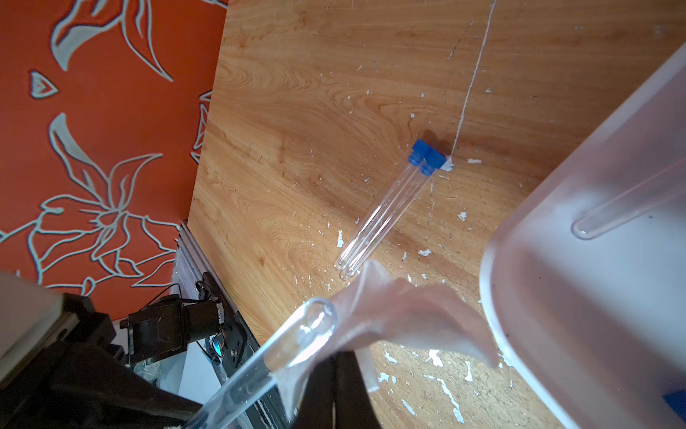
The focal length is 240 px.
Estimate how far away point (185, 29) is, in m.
0.533
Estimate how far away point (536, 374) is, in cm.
11.9
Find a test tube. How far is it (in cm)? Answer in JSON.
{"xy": [425, 159], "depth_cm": 21.2}
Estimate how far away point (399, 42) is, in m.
0.247
